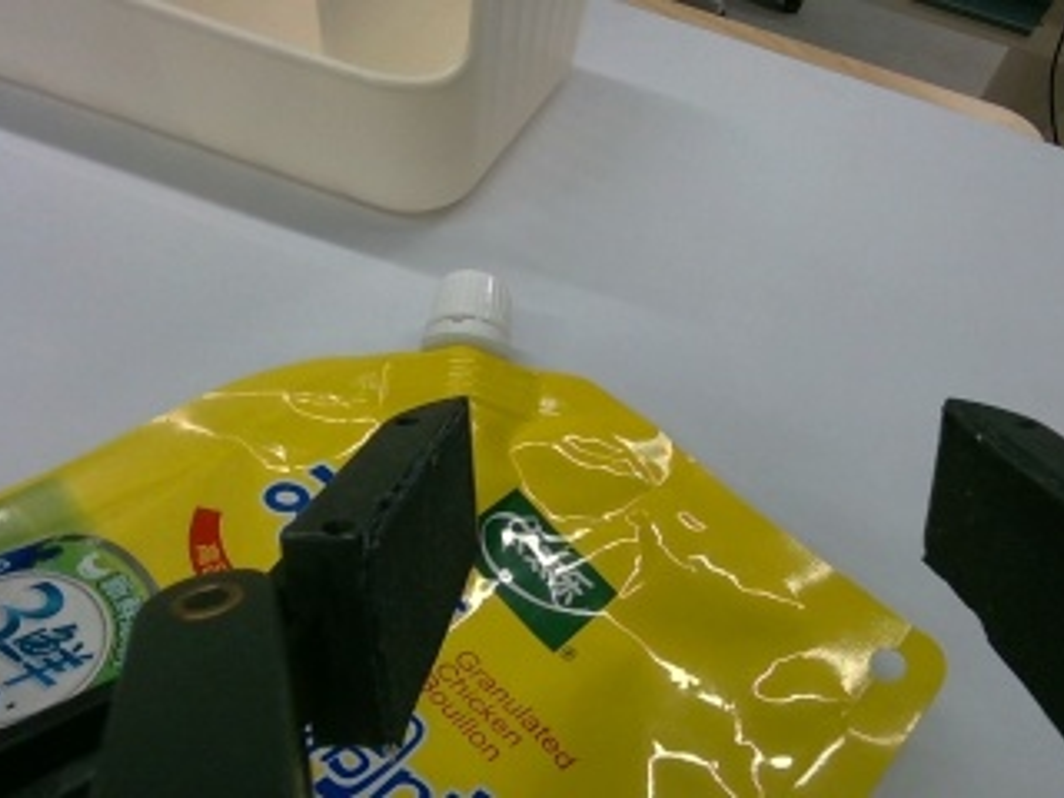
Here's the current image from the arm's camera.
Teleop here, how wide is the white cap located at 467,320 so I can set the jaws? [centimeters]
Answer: 1.8 centimeters
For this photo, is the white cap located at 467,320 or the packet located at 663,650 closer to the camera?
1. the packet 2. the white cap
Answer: 1
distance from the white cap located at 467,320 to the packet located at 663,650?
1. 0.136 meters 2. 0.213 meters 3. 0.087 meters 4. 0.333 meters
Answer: 3
